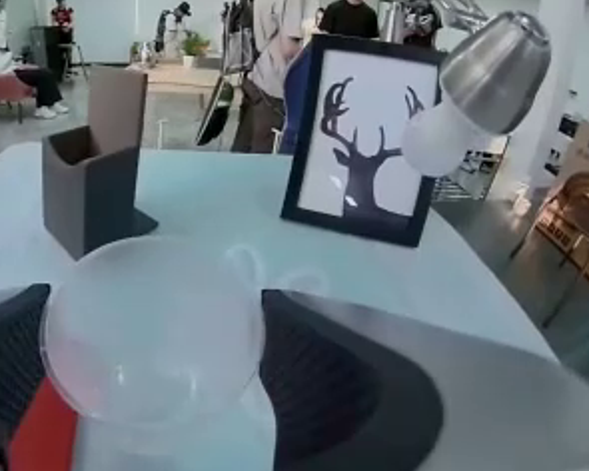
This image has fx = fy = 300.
How long would a straight line from the spot at pixel (136, 124) to the spot at pixel (74, 20) be? Report lengths in cm.
542.0 cm

Camera-to-spot at pixel (266, 278) range? Report lengths in cm.
27.2 cm

Is the spot at pixel (136, 124) at a shallower depth than the spot at pixel (334, 110)? Yes or no?
Yes

How do the spot at pixel (2, 176) and the spot at pixel (98, 32) compare, which is closer to the camera?
The spot at pixel (2, 176)

Is the spot at pixel (180, 230) at less than 16 cm from the camera? Yes or no?
No

What distance separates the spot at pixel (2, 176) from the spot at pixel (266, 278)? Report lengths in cm.
35.3 cm

